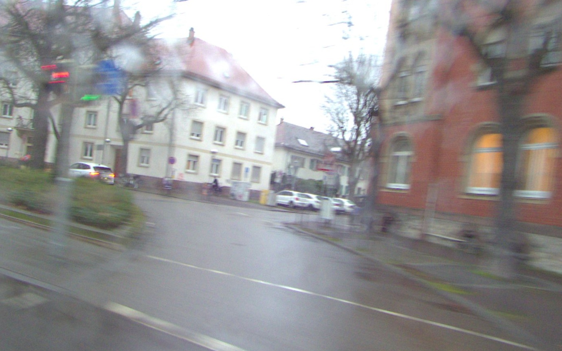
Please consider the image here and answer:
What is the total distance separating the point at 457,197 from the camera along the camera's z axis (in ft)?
54.4

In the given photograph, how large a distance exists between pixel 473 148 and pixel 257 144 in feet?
92.9

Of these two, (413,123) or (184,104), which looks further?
(184,104)

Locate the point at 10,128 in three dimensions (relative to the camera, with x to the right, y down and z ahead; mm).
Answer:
(-27617, -4686, 39236)

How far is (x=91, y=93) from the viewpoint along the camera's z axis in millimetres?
6453

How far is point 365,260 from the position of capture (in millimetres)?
10764

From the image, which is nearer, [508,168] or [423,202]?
[508,168]

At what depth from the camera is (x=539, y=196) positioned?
1352 centimetres

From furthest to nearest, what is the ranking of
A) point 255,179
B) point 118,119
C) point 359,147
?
point 359,147
point 255,179
point 118,119

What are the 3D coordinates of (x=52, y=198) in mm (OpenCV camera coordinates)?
(-5730, 535, 9641)

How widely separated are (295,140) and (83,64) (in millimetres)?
49162

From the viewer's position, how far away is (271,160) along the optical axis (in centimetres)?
4416

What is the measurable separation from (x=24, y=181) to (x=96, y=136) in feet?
90.8

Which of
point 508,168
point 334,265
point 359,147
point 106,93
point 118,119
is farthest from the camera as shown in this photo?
point 359,147

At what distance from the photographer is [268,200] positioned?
33824 mm

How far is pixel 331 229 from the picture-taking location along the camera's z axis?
1808cm

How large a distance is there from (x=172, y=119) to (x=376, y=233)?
23.2 m

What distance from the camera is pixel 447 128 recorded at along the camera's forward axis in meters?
17.6

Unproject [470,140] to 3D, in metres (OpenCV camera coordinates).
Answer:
(7.33, -1.28, 16.36)

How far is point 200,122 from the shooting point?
37189 millimetres

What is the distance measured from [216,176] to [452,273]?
101 ft

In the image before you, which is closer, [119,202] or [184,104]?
[119,202]

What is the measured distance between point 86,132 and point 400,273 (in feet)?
122
